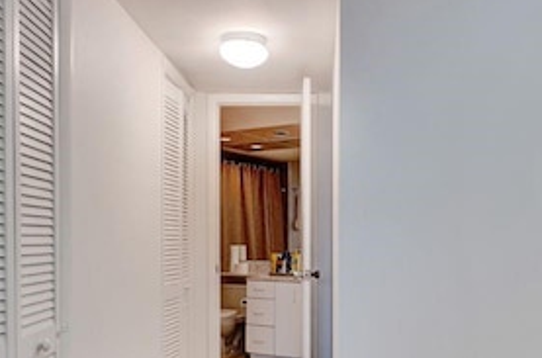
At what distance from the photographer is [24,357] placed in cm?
162

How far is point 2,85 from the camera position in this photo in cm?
162

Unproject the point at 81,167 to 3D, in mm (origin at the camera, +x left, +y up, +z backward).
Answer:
(683, 26, -2106)

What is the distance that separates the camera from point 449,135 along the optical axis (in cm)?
184

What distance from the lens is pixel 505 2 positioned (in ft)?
5.86

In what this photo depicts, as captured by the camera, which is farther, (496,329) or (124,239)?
(124,239)

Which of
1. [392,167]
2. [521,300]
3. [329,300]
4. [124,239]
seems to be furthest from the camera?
[329,300]

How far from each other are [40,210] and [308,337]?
5.54 feet

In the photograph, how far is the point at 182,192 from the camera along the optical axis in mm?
3596

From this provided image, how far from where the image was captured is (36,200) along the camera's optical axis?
70.7 inches

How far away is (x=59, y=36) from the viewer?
2.01 metres

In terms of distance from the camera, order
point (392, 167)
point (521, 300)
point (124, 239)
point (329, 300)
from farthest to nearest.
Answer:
1. point (329, 300)
2. point (124, 239)
3. point (392, 167)
4. point (521, 300)

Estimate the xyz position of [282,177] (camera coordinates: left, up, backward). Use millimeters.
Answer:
(-192, -11, -6879)

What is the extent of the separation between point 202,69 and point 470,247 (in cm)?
223

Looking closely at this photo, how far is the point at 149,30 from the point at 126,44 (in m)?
0.27

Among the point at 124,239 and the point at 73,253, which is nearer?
the point at 73,253

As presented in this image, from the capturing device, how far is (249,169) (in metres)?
6.45

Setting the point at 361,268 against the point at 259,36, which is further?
the point at 259,36

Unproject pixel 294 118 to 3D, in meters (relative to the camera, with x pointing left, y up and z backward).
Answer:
(-0.23, 0.48, -4.62)

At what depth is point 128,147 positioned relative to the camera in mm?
2592

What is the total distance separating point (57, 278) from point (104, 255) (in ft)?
1.21

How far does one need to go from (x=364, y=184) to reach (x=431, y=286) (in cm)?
46

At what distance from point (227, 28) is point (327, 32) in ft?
1.63
